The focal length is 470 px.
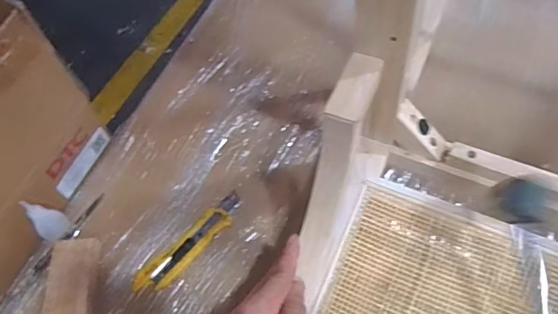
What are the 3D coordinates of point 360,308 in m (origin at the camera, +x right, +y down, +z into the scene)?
(0.082, 0.153, 0.478)

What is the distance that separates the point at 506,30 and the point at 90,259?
0.666m

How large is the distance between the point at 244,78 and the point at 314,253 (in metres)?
0.324

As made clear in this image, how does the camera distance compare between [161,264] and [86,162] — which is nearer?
[161,264]

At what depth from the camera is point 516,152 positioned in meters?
0.629

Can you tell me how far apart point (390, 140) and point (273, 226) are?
0.179 meters

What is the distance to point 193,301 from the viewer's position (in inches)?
21.65

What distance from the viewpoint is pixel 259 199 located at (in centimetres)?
61.2

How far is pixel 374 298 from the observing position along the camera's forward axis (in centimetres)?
48.0

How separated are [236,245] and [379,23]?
318 mm

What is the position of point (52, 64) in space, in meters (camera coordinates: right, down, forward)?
(-0.253, -0.103, 0.530)

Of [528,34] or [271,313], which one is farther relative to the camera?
[528,34]

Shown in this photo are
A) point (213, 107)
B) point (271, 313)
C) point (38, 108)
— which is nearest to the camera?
point (271, 313)

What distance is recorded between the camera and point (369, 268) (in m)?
0.490

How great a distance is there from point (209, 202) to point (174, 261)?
89 mm

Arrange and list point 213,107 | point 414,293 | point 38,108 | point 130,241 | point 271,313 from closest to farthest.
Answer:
point 271,313, point 414,293, point 38,108, point 130,241, point 213,107

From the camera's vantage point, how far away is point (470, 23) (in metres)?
0.733

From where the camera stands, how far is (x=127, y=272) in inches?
22.55

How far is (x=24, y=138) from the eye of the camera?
20.72 inches

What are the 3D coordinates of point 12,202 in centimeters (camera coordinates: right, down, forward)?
(-30.3, 5.1, 54.0)

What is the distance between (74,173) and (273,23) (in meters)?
0.385

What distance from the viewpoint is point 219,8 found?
77.4 centimetres

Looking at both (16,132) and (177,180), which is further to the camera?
(177,180)
